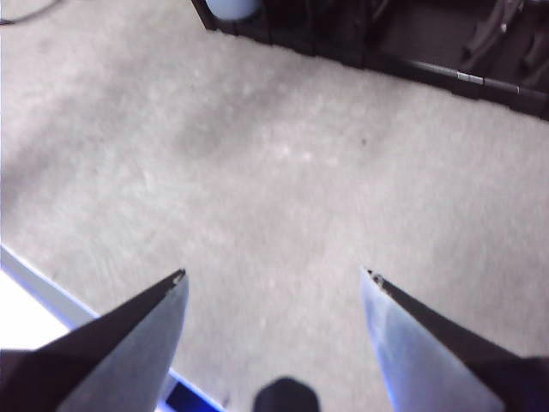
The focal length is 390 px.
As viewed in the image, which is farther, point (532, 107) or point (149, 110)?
point (149, 110)

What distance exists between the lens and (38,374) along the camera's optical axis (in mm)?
59

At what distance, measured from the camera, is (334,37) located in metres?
0.41

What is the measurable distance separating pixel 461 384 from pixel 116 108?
48.5cm

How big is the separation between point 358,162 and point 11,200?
0.40 metres

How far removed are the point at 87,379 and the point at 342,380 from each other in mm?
246

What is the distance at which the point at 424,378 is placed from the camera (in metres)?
0.09

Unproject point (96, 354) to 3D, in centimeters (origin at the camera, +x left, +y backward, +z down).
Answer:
(3.7, -7.7, 3.0)

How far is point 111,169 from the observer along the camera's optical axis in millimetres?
432

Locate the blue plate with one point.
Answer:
(232,8)

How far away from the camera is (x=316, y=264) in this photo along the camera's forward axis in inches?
12.86

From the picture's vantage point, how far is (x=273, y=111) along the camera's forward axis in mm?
410

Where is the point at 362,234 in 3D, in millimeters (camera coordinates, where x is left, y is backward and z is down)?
(-69, -327, 25)

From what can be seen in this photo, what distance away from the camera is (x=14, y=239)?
423 millimetres

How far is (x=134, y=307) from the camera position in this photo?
0.10 metres

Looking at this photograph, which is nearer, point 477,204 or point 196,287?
point 477,204

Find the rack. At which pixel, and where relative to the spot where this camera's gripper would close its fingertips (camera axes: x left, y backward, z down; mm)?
(445,42), offset (-162, -249, -186)

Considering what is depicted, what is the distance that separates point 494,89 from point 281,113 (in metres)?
0.20

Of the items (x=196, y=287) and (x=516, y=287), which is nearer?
(x=516, y=287)
